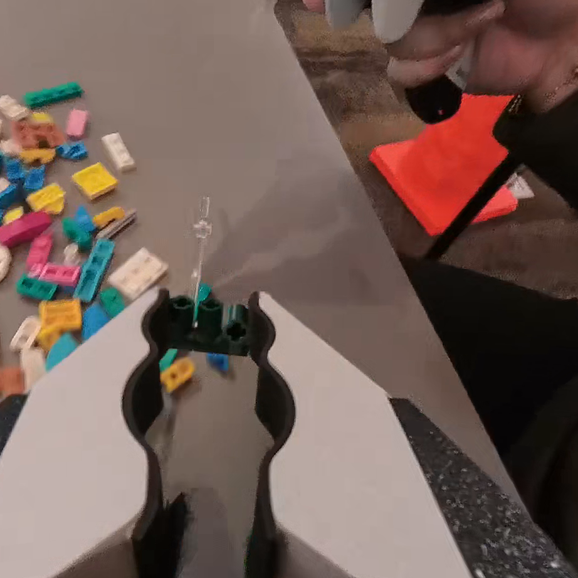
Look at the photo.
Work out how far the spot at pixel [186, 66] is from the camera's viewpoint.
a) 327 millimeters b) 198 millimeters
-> a) 327 millimeters
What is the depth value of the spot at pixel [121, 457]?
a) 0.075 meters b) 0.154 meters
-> a) 0.075 meters
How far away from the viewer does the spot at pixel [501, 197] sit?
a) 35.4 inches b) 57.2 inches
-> b) 57.2 inches
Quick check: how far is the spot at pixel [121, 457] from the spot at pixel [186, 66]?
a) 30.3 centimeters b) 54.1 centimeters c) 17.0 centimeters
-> a) 30.3 centimeters
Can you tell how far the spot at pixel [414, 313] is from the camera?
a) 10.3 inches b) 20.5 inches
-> a) 10.3 inches
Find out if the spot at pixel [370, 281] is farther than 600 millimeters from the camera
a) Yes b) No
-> b) No
